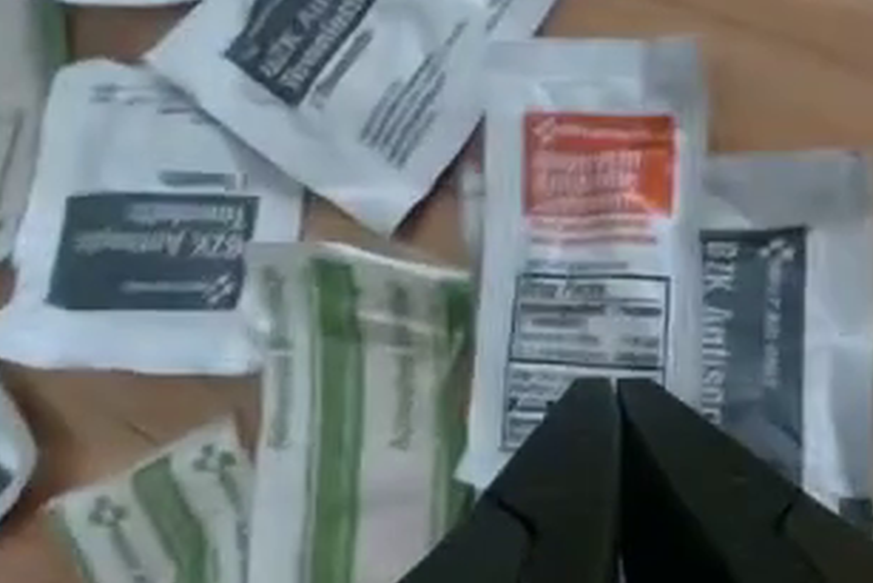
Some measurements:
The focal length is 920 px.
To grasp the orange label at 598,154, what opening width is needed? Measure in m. 0.014
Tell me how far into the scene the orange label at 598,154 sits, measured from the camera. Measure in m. 0.127
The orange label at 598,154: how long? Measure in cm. 2.1
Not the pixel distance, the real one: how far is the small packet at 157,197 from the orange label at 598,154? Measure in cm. 7.6
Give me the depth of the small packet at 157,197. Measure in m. 0.152
